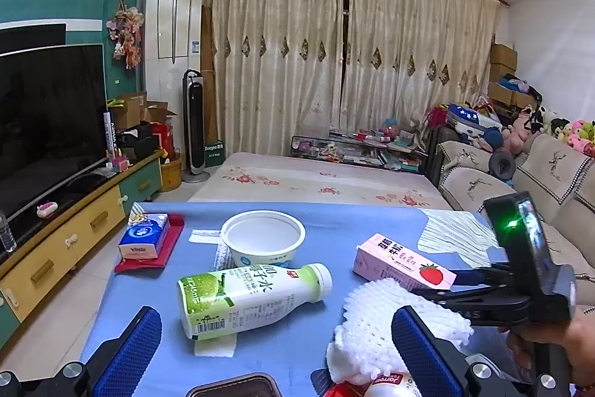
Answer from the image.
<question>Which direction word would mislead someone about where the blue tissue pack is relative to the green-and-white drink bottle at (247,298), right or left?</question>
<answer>Right</answer>
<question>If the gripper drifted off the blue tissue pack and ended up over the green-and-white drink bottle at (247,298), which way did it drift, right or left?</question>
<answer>Right</answer>
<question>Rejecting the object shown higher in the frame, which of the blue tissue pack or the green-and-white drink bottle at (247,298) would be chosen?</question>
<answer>The green-and-white drink bottle</answer>
